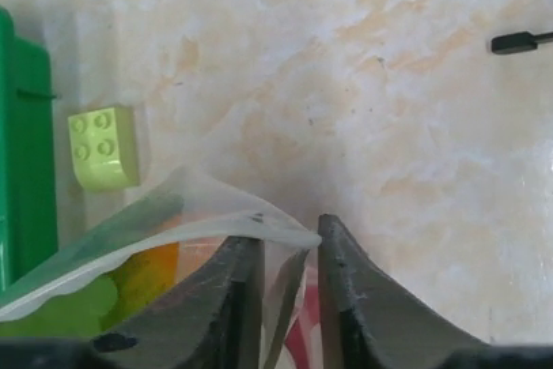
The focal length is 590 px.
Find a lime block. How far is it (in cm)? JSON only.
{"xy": [102, 147], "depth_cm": 34.6}
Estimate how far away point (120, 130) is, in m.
0.350
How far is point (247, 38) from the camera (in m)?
0.352
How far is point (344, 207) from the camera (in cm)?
33.3
